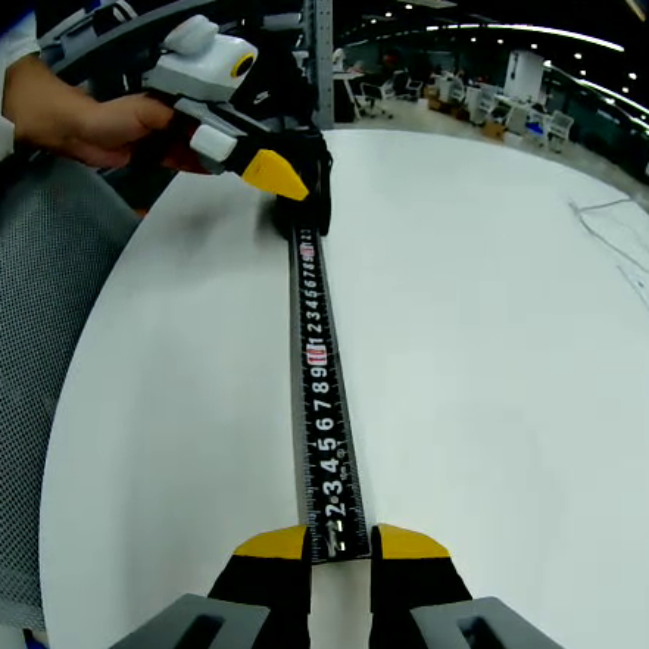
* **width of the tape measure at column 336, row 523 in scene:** 0.025 meters.
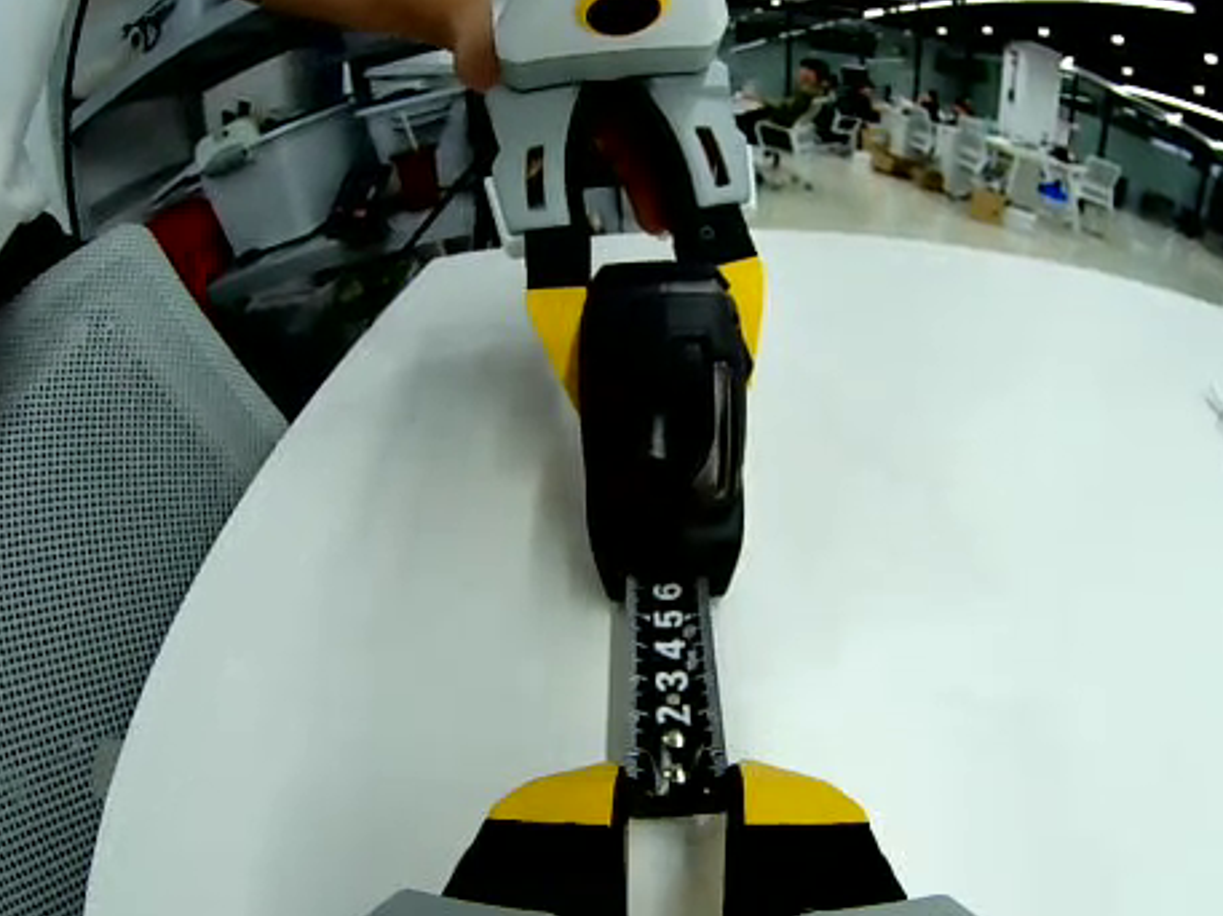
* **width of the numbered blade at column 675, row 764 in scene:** 0.020 meters.
